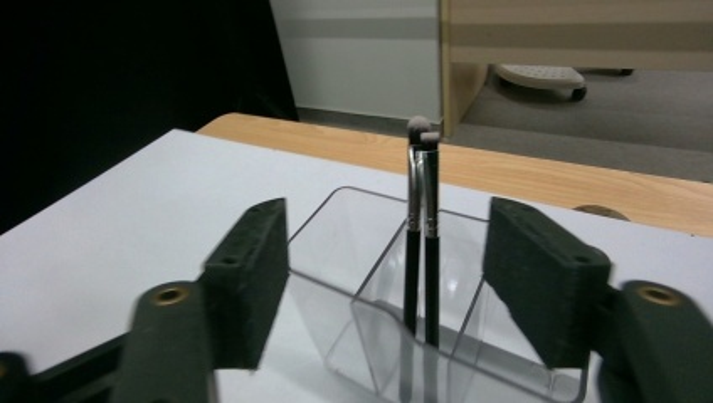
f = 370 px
**Of the two, the brushes at column 433, row 267 and the organizer at column 337, row 244, which is closest to the camera? Tell me briefly.**
The brushes.

**Camera-to-surface at column 550, row 56 range? Tell me briefly.**
That's 116.7 centimeters.

**Now find how far the brushes at column 433, row 267 is from the organizer at column 337, row 244. Tell me briefly.**
I get 5.8 centimeters.

**From the camera's point of view, is the surface at column 567, row 131 more than 180 centimeters away?**
No.

**how far away is the surface at column 311, row 360 from the camera in this shot
Tell me briefly.**
23.4 centimeters from the camera.

